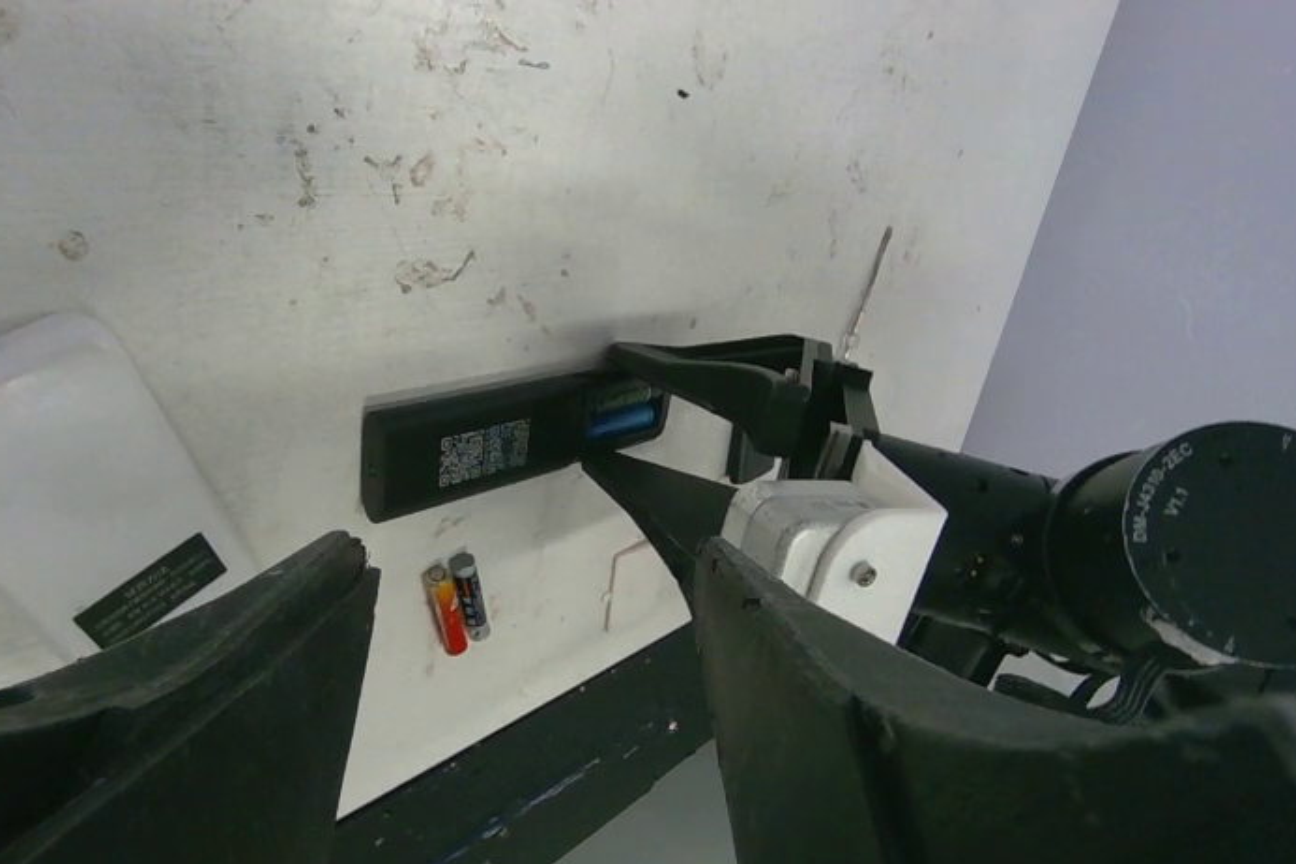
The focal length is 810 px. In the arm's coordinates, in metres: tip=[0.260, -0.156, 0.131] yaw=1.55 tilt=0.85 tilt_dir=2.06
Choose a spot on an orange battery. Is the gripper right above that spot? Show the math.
Orange battery: at (436, 578)
Spot straight below the gripper: (231, 362)
Error right in the image ≈ 0.059 m
Error up in the image ≈ -0.105 m
Image right, in the arm's axes = (cos(yaw), sin(yaw)) = (cos(1.55), sin(1.55)) = (0.021, 1.000)
Image up, in the arm's axes = (-sin(yaw), cos(yaw)) = (-1.000, 0.021)
Move = error right × image right + error up × image up = 0.059 × (0.021, 1.000) + (-0.105) × (-1.000, 0.021) = (0.106, 0.057) m
New position = tip + move = (0.260, -0.156) + (0.106, 0.057) = (0.366, -0.099) m
Length of the move = √(0.106² + 0.057²) = 0.120 m
Lined up (within 0.02 m)? 0.120 ≥ 0.02, so no
